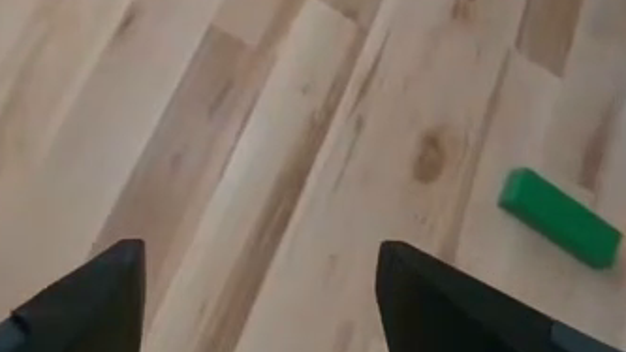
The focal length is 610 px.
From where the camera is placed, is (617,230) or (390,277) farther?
(617,230)

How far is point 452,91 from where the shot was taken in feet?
1.290

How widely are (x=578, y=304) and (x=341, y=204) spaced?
0.534 feet

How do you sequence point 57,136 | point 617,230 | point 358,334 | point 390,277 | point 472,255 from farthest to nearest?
point 617,230
point 472,255
point 358,334
point 57,136
point 390,277

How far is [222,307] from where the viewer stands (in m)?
0.309

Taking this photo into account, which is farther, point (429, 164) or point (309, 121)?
point (429, 164)

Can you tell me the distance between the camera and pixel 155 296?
0.974 feet

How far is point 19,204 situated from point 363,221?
0.606ft

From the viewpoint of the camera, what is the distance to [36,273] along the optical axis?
276 millimetres

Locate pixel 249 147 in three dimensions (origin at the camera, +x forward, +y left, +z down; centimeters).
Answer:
(33.3, 3.6, -1.5)

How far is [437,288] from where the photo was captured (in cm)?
9.0

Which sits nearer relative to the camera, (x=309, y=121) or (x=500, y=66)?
(x=309, y=121)

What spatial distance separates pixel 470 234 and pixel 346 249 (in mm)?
81

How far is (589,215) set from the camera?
39.4 cm

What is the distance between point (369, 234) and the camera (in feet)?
1.151

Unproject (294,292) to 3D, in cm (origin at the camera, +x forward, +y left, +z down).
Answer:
(32.6, 1.1, 6.2)

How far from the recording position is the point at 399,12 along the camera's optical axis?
0.391 meters

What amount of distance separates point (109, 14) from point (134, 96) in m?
0.049

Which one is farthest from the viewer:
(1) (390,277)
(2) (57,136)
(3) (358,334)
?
(3) (358,334)

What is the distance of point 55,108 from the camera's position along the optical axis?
295mm

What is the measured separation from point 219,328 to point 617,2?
36.4 centimetres

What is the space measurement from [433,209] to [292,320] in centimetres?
10.9

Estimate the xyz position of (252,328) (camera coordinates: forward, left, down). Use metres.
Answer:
(0.314, 0.032, 0.078)
